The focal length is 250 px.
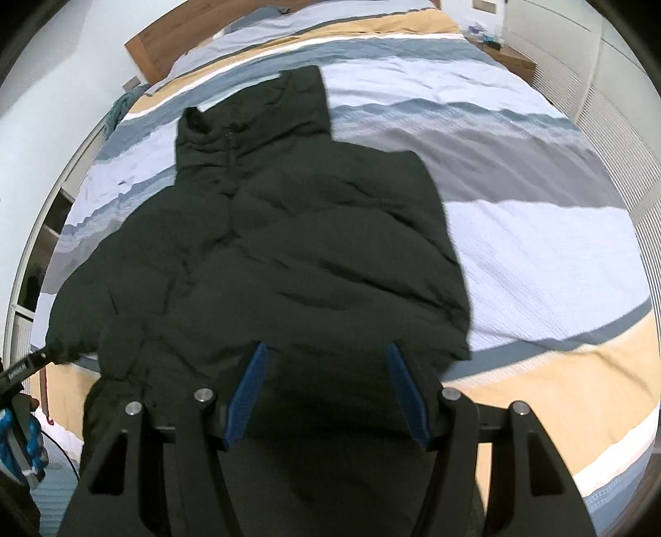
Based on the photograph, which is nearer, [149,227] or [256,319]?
[256,319]

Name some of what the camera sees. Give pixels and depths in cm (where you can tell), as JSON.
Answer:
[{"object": "wooden headboard", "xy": [173, 29]}, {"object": "cuff", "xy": [62, 343]}, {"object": "striped bedspread", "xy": [537, 231], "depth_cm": 22.9}, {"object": "small wooden nightstand", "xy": [508, 57]}]

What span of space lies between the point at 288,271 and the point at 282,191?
0.138 metres

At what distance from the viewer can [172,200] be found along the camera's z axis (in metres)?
0.323

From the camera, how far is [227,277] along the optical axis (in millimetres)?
191

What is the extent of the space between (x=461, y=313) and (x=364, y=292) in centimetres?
7.9

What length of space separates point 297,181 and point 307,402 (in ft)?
0.748

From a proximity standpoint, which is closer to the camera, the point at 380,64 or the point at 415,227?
the point at 415,227

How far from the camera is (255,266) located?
0.187 metres

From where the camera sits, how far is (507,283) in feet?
0.715

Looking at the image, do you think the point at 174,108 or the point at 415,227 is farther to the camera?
the point at 174,108

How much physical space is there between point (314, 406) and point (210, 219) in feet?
0.860

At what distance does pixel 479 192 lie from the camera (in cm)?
26.5

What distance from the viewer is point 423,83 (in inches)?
15.56

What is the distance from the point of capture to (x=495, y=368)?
0.626ft

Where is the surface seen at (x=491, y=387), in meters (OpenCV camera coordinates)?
(0.153, 0.102, 0.185)

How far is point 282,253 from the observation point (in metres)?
0.187

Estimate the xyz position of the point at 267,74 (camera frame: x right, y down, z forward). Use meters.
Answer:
(-0.174, -0.593, 0.551)
